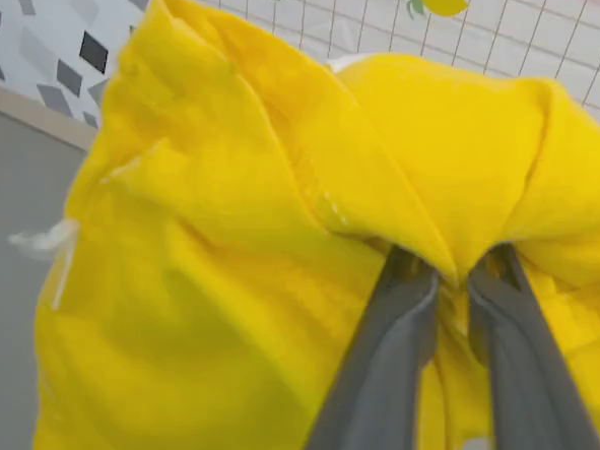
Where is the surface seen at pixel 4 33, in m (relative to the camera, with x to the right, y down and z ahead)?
(-0.570, -0.382, 1.102)

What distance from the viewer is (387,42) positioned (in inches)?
27.62

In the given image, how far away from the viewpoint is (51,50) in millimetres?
1062

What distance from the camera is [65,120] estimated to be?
45.91 inches

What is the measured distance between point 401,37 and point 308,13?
151mm

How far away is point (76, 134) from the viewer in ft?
3.849

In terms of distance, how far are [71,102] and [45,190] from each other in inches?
7.24

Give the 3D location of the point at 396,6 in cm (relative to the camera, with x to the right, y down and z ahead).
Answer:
(13.0, -30.8, 66.7)

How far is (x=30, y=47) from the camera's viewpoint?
3.564 feet

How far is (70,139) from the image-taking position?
1.193m

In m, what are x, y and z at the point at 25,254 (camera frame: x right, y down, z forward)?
(-0.452, 0.045, 0.980)

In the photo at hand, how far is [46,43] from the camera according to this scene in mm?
1057

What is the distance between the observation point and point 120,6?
912mm

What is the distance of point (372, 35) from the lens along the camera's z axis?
71.0 centimetres
